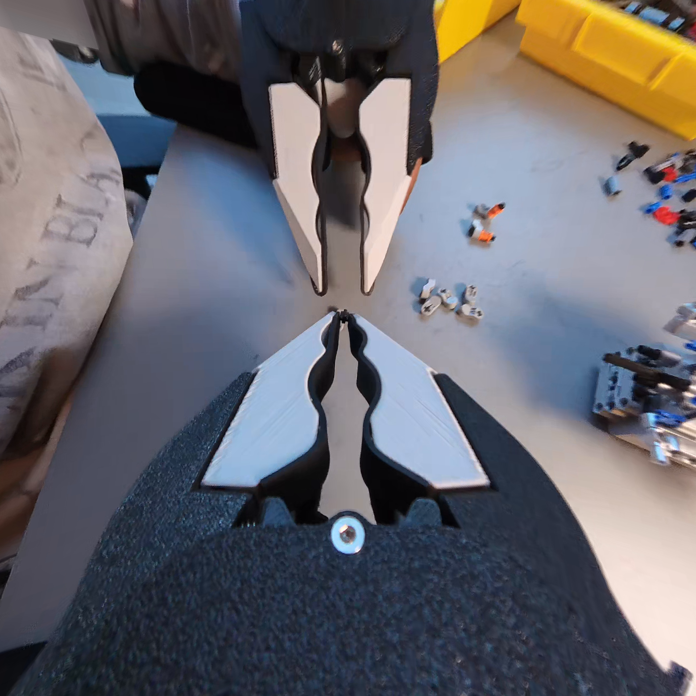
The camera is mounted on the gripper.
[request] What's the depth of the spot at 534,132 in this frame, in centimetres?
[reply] I'd estimate 26.5cm.
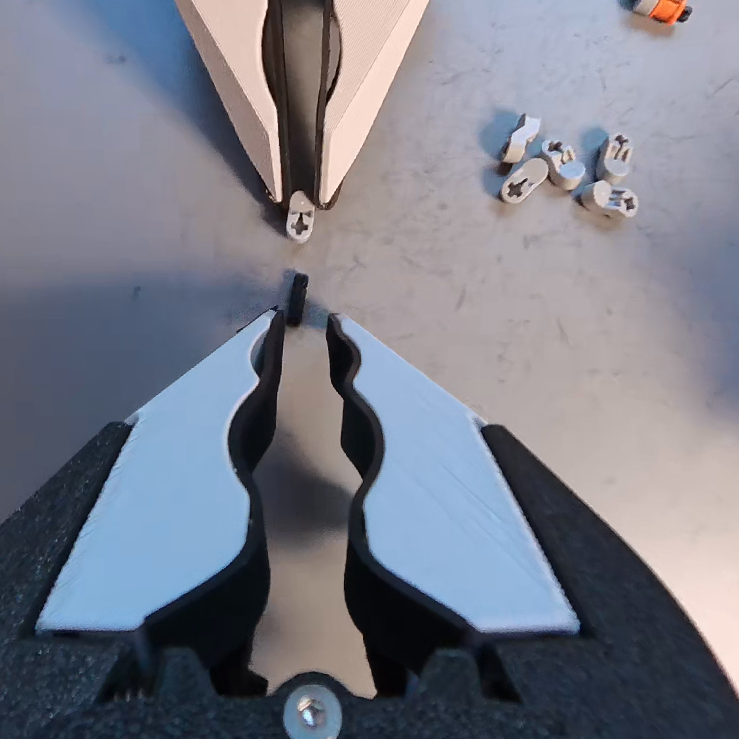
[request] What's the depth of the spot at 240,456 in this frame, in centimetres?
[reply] I'd estimate 8.7cm.
